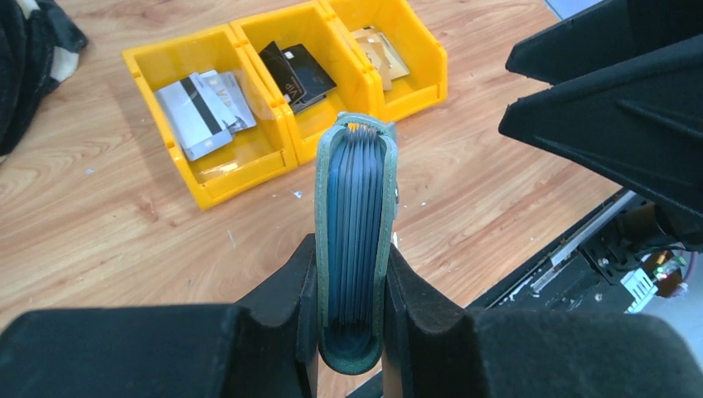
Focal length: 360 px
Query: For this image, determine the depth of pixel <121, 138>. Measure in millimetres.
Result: 415 mm
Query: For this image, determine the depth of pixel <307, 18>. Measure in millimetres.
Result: 460 mm
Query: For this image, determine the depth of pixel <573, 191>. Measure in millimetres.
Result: 543 mm
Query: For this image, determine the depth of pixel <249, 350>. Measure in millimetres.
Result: 43 mm
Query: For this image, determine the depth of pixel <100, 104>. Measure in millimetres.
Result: 424 mm
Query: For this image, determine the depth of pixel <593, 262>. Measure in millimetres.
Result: 499 mm
